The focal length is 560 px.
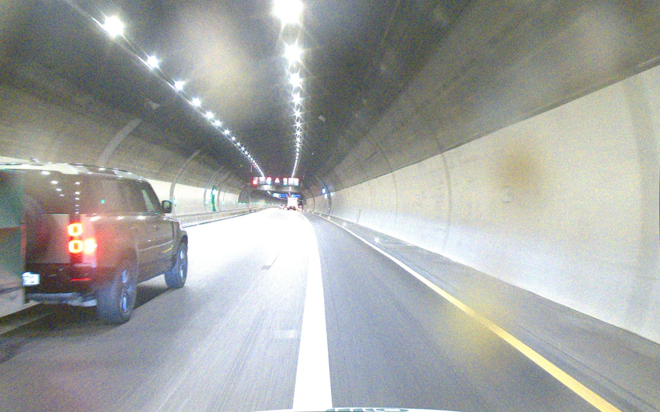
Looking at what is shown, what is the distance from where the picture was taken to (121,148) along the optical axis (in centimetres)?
3422

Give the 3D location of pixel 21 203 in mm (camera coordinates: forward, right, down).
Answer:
(5176, -2924, 5)

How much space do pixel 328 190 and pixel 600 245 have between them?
70407 millimetres

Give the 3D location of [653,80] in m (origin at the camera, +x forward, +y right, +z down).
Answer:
(6.42, 3.68, -1.35)

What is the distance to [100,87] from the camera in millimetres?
25218

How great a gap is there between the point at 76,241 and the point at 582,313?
635 centimetres

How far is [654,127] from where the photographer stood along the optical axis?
6.63 meters

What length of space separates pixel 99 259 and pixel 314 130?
119ft

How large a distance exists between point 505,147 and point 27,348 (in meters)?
9.26

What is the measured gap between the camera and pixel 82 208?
599 centimetres

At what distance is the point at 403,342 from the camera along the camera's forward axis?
6184 millimetres

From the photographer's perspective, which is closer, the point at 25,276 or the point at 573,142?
the point at 25,276

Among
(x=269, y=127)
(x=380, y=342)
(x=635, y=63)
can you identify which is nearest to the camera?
(x=380, y=342)

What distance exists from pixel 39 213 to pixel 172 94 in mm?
27903

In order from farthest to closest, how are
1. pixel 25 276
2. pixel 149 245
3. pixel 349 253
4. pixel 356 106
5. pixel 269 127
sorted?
1. pixel 269 127
2. pixel 356 106
3. pixel 349 253
4. pixel 149 245
5. pixel 25 276

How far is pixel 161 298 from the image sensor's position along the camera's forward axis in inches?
344

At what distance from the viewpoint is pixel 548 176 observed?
9.75 m

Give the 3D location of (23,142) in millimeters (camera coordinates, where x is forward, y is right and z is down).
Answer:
(23329, -13128, -2400)

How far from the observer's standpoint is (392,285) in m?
10.2

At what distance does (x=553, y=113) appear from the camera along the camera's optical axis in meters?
9.08

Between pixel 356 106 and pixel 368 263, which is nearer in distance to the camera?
pixel 368 263

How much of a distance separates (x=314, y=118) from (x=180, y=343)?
103ft

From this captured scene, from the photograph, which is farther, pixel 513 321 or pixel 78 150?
pixel 78 150
